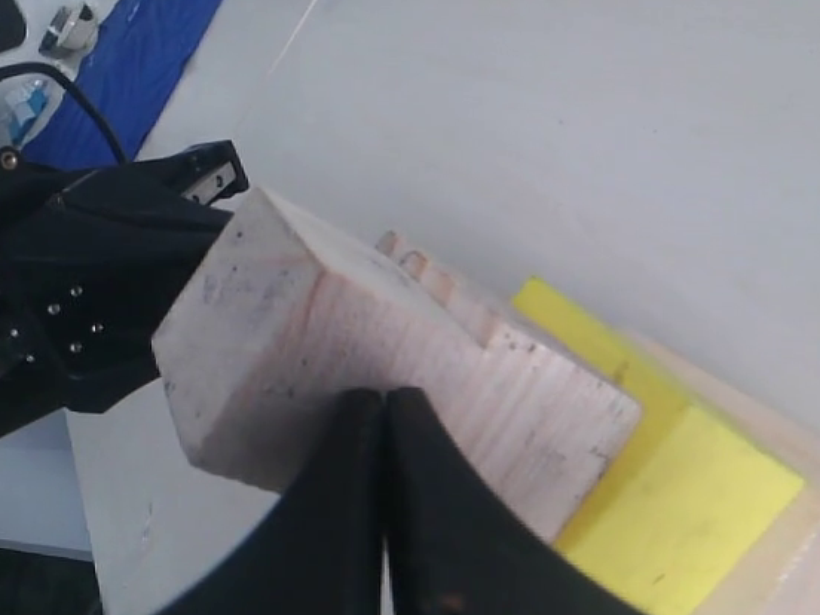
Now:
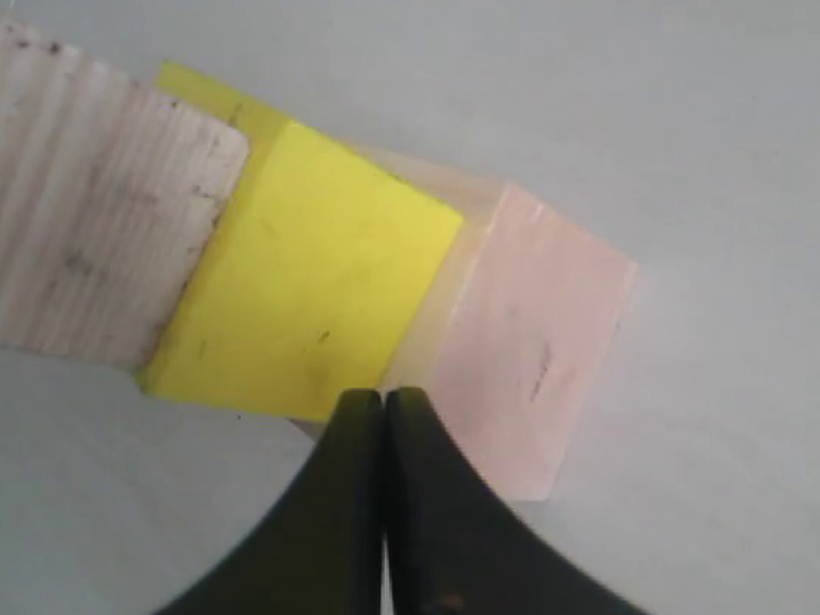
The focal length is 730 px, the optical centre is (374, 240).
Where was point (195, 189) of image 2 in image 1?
[593, 450]
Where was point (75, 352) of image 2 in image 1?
hidden
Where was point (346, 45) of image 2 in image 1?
[617, 193]
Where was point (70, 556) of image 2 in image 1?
hidden
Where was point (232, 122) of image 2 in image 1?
[620, 380]
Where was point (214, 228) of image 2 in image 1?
[598, 480]
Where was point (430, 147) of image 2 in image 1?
[701, 323]
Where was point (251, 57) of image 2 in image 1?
[512, 178]
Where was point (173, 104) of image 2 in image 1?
[598, 384]
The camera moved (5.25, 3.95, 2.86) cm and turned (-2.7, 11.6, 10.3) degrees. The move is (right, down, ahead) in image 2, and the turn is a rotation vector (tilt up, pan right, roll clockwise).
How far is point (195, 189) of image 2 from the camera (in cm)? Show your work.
Match in image 1: (593, 450)
Lens distortion: small
Without the rotation = (593, 450) rotated by (2.7, -11.6, -10.3) degrees = (467, 378)
Parallax in x = 467 - 195 = 272 px
Pixels from centre = 467 - 374 = 93 px
Depth = (focal length * move right - pixels from centre * move ahead) / parallax = (730 * 5.25 - 93 * 2.86) / 272 = (3832.5 - 265.98) / 272 = 3566.52 / 272 = 13.1 cm
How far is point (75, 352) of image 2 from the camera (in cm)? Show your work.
Match in image 1: hidden, so can't triangulate
Estimated depth ≈ 12.4 cm
